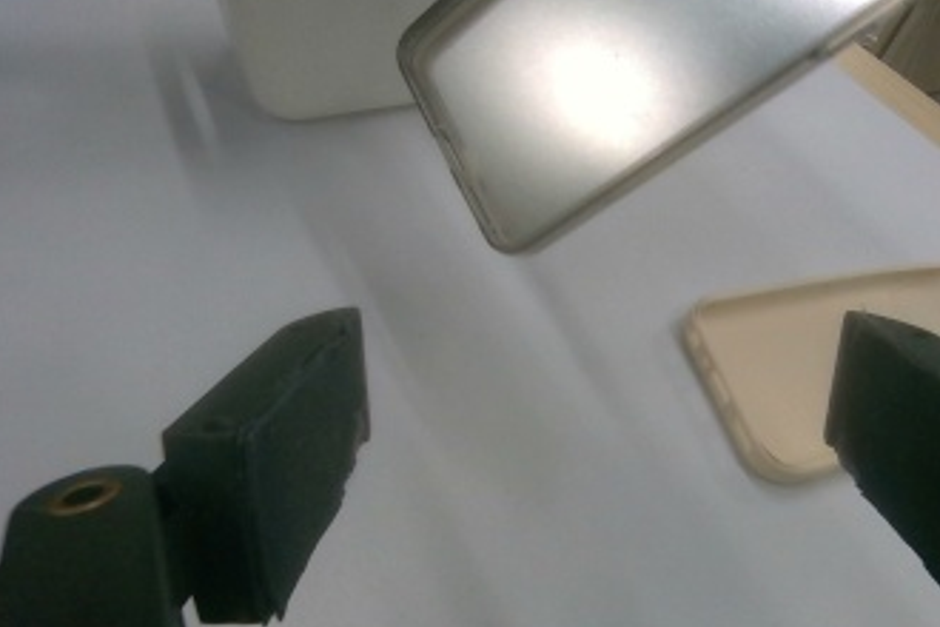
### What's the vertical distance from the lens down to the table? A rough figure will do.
The lens's height over the table is 8 inches.

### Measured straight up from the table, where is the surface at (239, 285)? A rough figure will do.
Relative to the table, the height of the surface at (239, 285) is 0 inches.

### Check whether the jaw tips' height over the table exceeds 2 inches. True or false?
true

